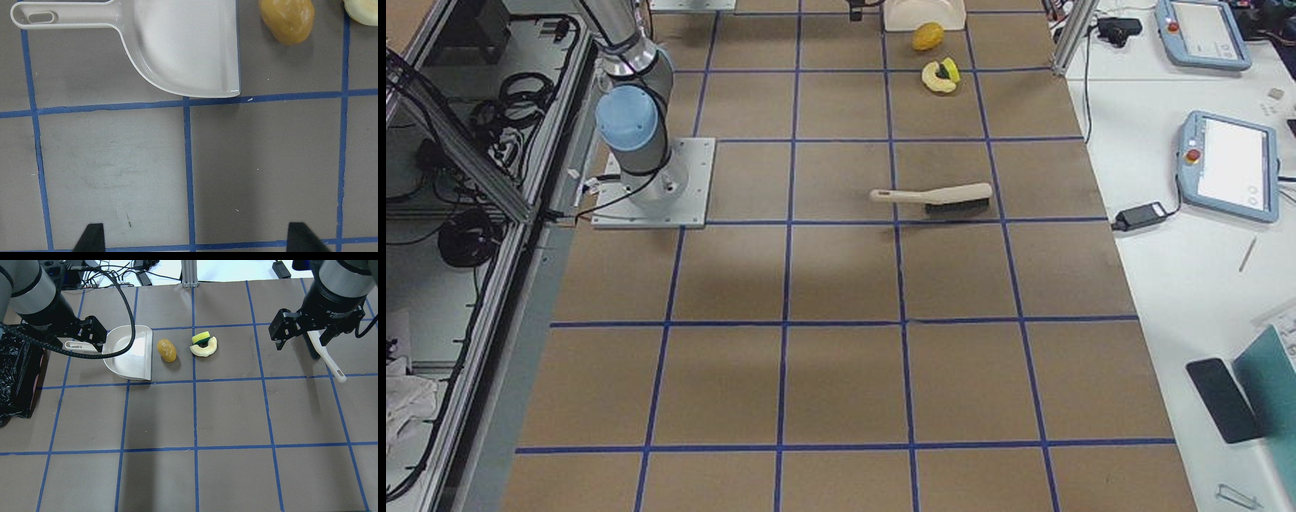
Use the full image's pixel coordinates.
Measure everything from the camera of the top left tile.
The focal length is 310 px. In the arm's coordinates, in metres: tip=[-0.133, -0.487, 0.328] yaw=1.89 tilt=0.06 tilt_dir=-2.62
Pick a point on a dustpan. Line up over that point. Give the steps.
Dustpan: pixel (182, 42)
Going straight down, the gripper lands at: (189, 146)
Offset right in the image ≈ -0.009 m
Offset up in the image ≈ 0.158 m
Image right, in the arm's axes = (cos(yaw), sin(yaw)) = (cos(1.89), sin(1.89)) = (-0.314, 0.949)
Image up, in the arm's axes = (-sin(yaw), cos(yaw)) = (-0.949, -0.314)
Move = offset right · image right + offset up · image up = -0.009 · (-0.314, 0.949) + 0.158 · (-0.949, -0.314) = (-0.147, -0.058) m
Target = tip + move = (-0.133, -0.487) + (-0.147, -0.058) = (-0.280, -0.545) m
Length of the move = √((-0.147)² + (-0.058)²) = 0.158 m
Lined up before the move (within 0.02 m)? 0.158 ≥ 0.02, so no
